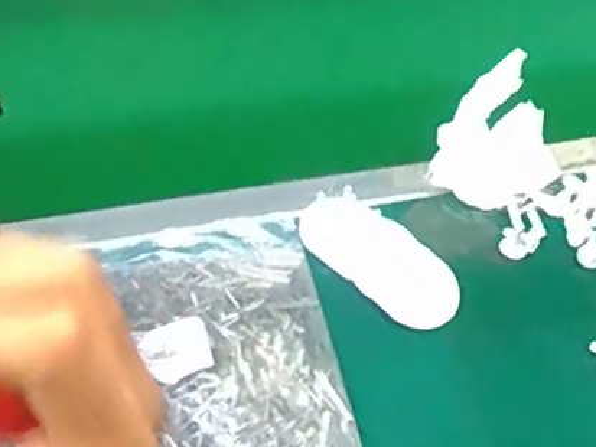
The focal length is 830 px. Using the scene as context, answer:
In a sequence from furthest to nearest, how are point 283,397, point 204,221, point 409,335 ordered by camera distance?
point 204,221, point 409,335, point 283,397

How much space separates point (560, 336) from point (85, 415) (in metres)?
0.441

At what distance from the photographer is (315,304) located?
583 mm

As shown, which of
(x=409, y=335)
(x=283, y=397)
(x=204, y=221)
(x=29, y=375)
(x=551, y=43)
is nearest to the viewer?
(x=29, y=375)

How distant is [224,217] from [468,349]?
0.688 feet

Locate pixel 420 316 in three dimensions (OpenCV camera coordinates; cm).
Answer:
(8.7, 6.6, 58.4)

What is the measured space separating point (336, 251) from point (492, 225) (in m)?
0.132

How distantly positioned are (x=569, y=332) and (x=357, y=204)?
182 millimetres

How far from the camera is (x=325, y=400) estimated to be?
520 millimetres

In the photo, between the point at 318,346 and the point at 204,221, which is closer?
the point at 318,346

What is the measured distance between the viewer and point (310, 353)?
0.545 metres

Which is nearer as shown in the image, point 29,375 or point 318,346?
point 29,375

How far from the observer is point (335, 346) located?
57.4 centimetres

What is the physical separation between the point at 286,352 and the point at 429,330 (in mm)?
107

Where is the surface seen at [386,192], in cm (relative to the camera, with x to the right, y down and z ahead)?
(7.1, -2.5, 66.4)

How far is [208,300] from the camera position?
553 mm

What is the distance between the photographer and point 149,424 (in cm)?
22.5

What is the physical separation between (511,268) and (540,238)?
3.7 cm

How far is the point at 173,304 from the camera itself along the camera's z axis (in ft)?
1.789

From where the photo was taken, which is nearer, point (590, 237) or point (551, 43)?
point (590, 237)

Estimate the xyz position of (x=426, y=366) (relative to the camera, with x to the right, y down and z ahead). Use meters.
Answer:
(0.087, 0.098, 0.562)

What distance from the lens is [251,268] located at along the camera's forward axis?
595 millimetres

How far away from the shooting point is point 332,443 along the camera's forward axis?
0.495 meters
